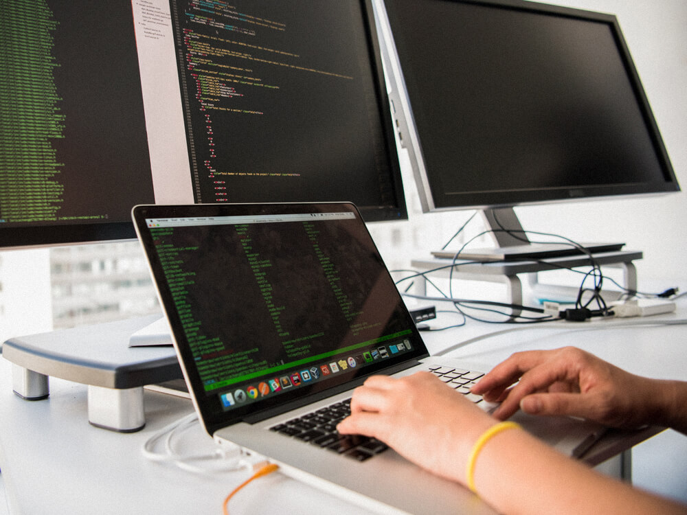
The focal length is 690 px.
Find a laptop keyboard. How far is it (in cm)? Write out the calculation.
Location: (361, 444)
Opposite edges: (270, 430), (482, 374)
Span in the image = √((482 - 270)² + (430 - 374)²) = 219 px
True span ≈ 21.4 cm
Distance = focal length × true span / span in the image = 690 × 21.4 / 219 = 67.4 cm
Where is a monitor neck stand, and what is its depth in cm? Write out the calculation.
Location: (529, 261)
Opposite edges: (413, 261), (636, 271)
Span in the image = √((636 - 413)² + (271 - 261)²) = 223 px
True span ≈ 42.3 cm
Distance = focal length × true span / span in the image = 690 × 42.3 / 223 = 130.9 cm
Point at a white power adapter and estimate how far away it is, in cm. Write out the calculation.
Location: (642, 307)
Opposite edges: (611, 308), (676, 306)
Span in the image = √((676 - 611)² + (308 - 306)²) = 65 px
True span ≈ 11.6 cm
Distance = focal length × true span / span in the image = 690 × 11.6 / 65 = 123.1 cm
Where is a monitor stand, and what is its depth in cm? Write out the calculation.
Location: (520, 242)
Opposite edges: (432, 253), (622, 247)
Span in the image = √((622 - 432)² + (253 - 247)²) = 190 px
True span ≈ 38.0 cm
Distance = focal length × true span / span in the image = 690 × 38.0 / 190 = 138.0 cm
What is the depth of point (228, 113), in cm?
95.0
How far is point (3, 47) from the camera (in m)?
0.795
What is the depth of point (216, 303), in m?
0.728
